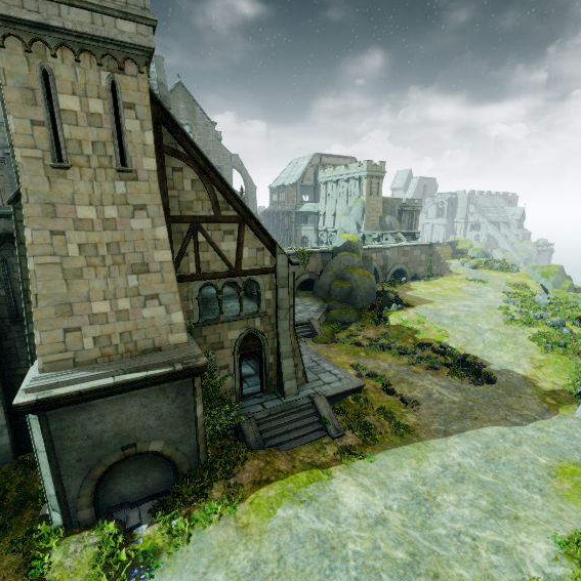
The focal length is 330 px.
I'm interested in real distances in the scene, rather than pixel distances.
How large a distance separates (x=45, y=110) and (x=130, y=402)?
29.1ft

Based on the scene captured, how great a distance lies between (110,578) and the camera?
937 centimetres

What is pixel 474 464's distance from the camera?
44.0ft

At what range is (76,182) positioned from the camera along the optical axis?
9845 mm

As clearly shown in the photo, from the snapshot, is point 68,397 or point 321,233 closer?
point 68,397

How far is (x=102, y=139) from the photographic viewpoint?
9941mm

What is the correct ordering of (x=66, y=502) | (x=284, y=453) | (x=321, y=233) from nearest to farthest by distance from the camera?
(x=66, y=502)
(x=284, y=453)
(x=321, y=233)

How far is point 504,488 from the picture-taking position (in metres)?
12.2

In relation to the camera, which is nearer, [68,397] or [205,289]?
[68,397]

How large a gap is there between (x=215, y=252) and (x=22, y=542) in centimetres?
1144

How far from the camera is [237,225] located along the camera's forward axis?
47.9 feet

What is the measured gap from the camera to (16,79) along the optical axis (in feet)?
29.0

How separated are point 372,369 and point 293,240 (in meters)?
48.0

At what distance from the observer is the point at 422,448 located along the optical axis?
1448 cm

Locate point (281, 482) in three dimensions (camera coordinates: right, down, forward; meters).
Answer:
(-0.34, 7.29, 12.34)

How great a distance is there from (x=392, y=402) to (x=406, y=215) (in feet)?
165

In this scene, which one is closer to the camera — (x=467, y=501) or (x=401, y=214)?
(x=467, y=501)

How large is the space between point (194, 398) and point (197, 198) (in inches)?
309

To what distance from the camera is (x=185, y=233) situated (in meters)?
13.6

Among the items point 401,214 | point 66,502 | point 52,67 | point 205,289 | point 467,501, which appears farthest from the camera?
point 401,214

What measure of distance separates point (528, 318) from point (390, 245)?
61.2 ft

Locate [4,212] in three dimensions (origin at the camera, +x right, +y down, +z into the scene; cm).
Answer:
(-1031, -281, 1227)

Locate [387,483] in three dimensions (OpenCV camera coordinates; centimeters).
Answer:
(383, 756, 1259)
